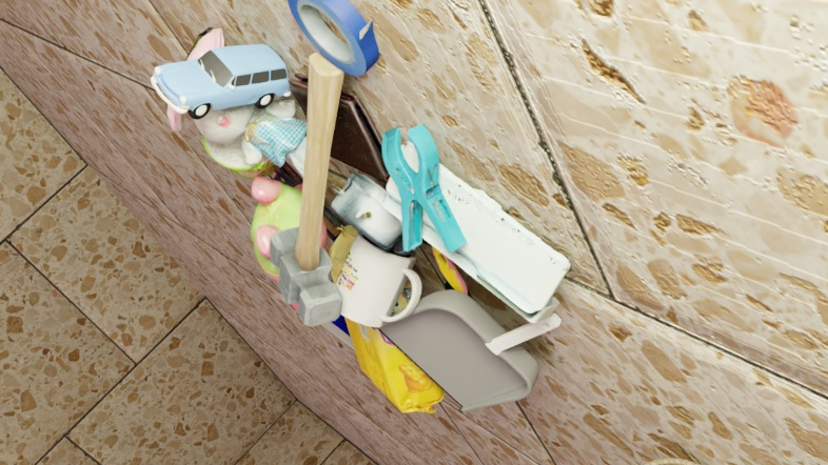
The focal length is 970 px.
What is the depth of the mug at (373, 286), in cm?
110.9
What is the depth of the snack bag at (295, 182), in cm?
134.4
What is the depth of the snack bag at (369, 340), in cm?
126.6
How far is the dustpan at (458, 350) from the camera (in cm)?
109.5
